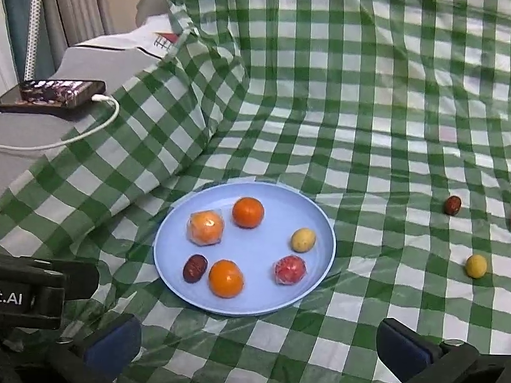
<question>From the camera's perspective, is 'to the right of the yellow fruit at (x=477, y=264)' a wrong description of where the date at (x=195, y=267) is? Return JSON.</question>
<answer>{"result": "yes"}</answer>
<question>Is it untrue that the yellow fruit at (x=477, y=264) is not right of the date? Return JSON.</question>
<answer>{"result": "yes"}</answer>
